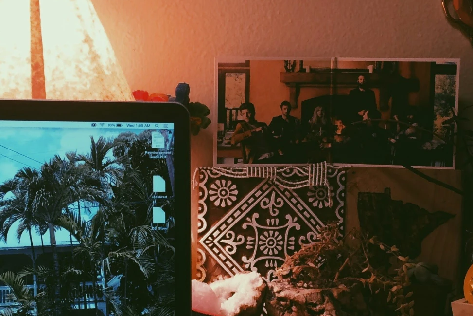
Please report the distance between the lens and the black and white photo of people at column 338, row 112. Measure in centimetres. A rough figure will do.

98 centimetres.

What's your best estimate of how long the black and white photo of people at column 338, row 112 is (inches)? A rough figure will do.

10 inches.

